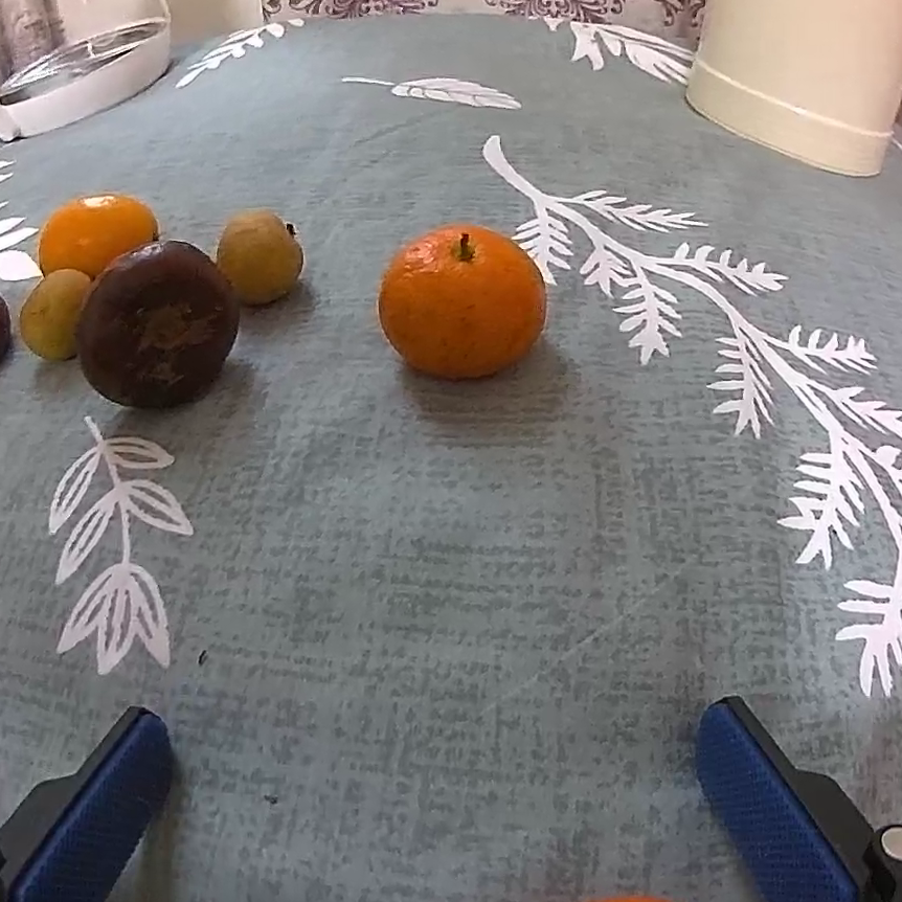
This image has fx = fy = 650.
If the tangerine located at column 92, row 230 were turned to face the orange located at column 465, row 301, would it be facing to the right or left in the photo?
Right.
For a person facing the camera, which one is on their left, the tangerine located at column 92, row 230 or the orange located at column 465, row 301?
The orange.
